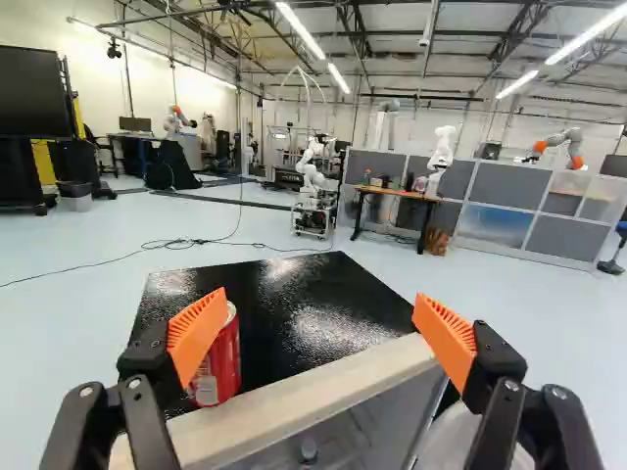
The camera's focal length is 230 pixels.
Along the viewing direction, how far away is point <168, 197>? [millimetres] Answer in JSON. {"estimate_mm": 4230}
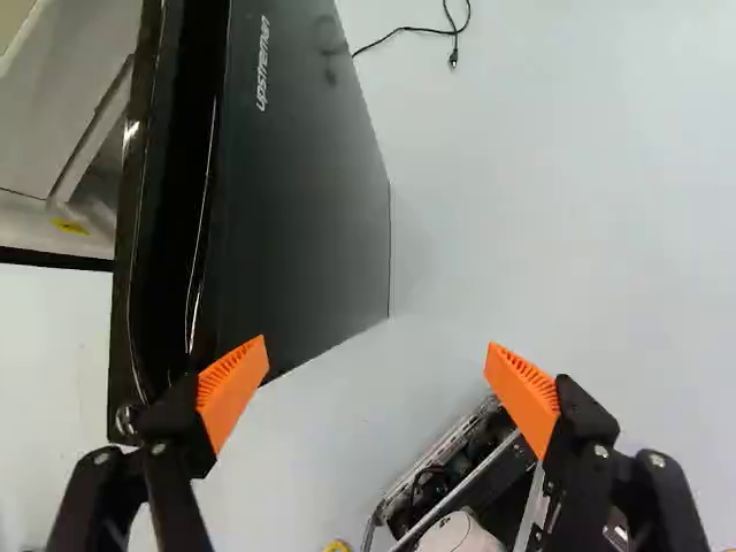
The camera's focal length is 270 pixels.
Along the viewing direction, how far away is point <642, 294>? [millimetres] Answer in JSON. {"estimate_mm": 814}
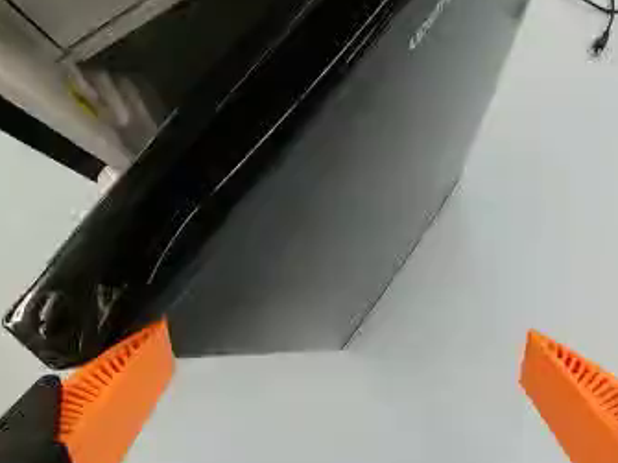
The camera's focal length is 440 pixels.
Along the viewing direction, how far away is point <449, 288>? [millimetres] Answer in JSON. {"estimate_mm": 897}
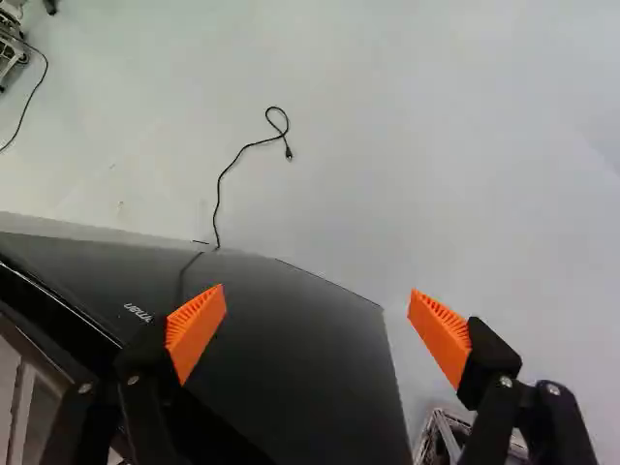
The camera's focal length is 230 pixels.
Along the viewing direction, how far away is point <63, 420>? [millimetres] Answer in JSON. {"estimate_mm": 83}
